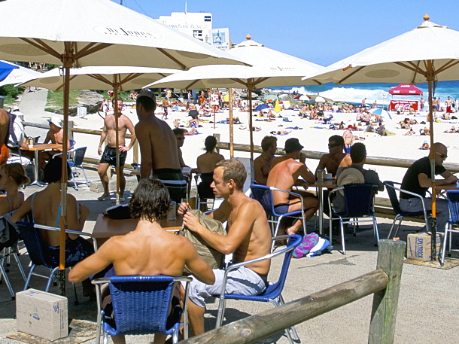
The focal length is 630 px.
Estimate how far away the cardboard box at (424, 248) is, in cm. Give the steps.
Edge pixels: (406, 246), (440, 246)
Real span ≈ 33.4 cm
Apparent span = 440 − 406 = 34 px
Depth = focal length × real span / apparent span = 630 × 33.4 / 34 = 618.9 cm
